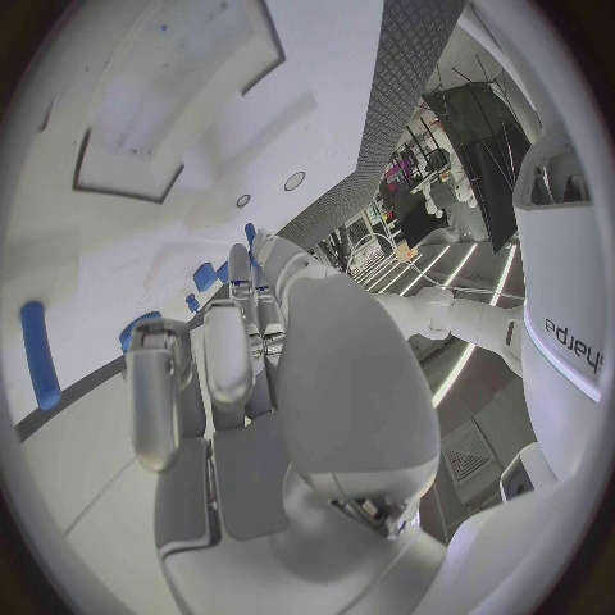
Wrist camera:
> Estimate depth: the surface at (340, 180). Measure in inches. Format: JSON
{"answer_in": 8.6}
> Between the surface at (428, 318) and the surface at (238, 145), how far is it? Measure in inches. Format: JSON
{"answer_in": 19.0}
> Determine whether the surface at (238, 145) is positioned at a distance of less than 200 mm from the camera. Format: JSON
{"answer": true}
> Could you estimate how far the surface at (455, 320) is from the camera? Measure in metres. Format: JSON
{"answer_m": 0.360}
